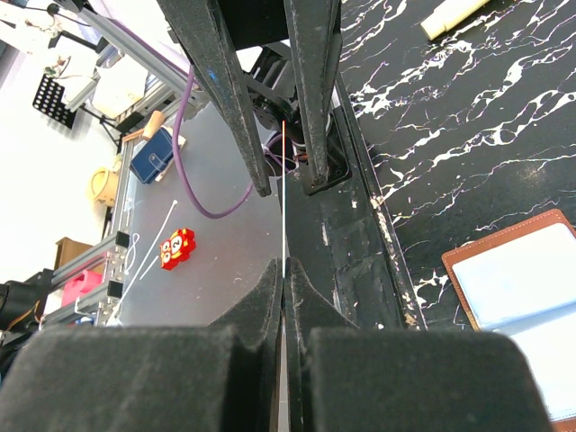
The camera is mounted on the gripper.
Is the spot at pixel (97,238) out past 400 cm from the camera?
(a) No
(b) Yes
a
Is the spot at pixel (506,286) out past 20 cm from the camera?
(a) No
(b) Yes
b
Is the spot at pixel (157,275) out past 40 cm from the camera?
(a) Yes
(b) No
a
